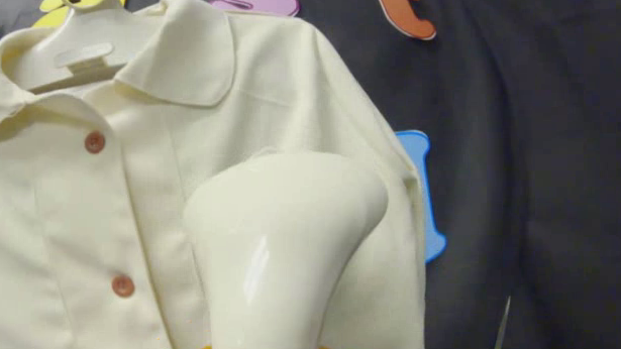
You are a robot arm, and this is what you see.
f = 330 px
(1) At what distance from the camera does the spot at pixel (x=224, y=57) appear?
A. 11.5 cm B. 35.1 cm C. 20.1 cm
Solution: C
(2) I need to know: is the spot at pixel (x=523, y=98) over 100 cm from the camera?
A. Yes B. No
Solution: B
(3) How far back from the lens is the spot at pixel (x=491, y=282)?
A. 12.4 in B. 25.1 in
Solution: B
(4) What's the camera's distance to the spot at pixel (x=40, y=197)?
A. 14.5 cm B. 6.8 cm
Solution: A
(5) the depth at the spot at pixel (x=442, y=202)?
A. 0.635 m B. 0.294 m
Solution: A
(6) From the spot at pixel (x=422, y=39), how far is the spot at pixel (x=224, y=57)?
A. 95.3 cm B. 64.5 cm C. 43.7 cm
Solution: B
